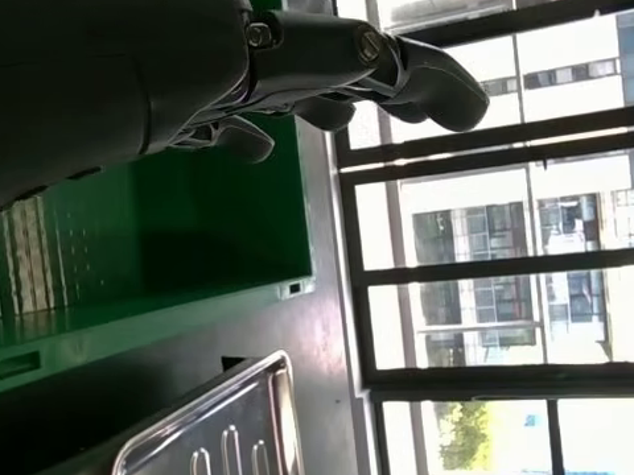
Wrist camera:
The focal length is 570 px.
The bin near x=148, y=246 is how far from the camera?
Its depth is about 0.475 m.
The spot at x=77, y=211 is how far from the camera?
Its depth is about 0.403 m.
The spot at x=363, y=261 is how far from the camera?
Its depth is about 3.494 m.
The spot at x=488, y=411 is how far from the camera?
Its depth is about 3.232 m.
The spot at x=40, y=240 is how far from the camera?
Its depth is about 0.366 m.
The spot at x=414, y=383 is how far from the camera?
Its depth is about 3.369 m.
